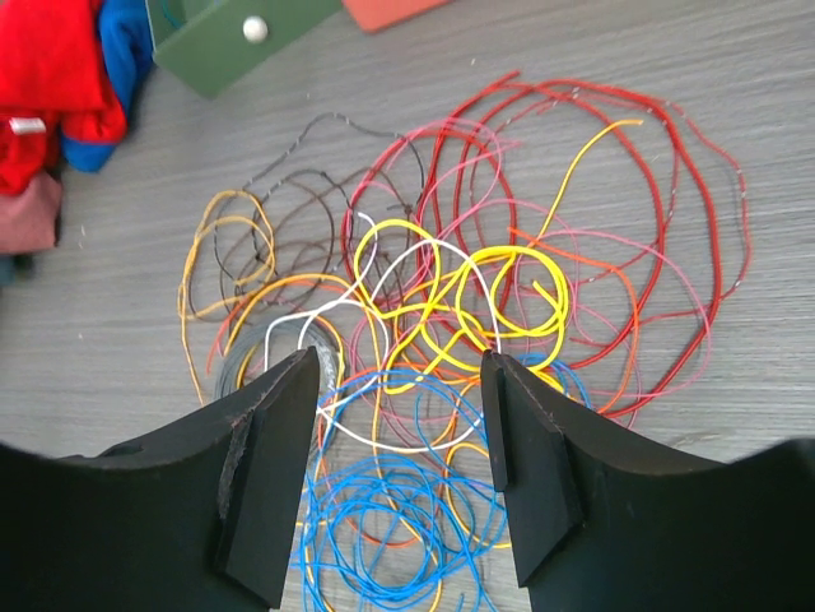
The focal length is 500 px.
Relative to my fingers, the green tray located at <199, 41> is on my left.
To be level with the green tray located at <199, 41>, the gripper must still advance 0.383 m.
